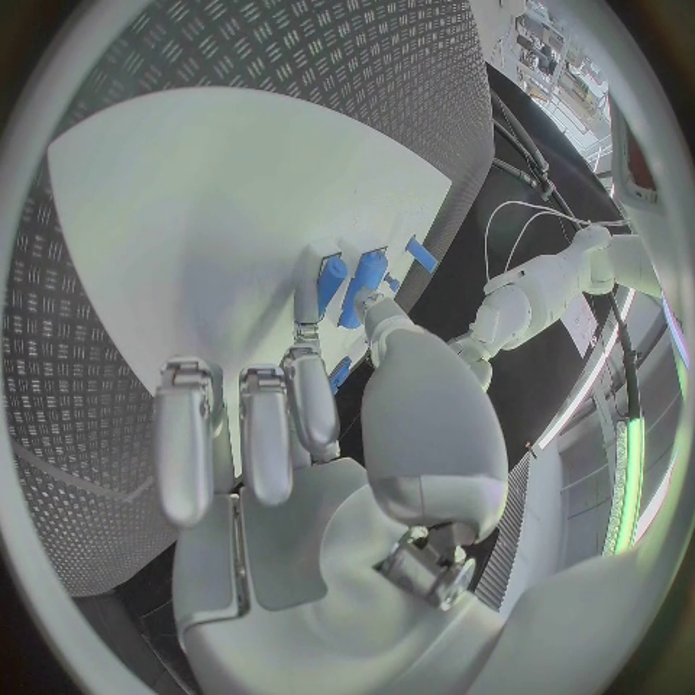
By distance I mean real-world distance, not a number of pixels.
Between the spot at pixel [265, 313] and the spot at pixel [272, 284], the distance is two centimetres.
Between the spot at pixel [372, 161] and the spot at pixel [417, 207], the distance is twelve centimetres.
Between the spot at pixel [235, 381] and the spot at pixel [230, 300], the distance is six centimetres.
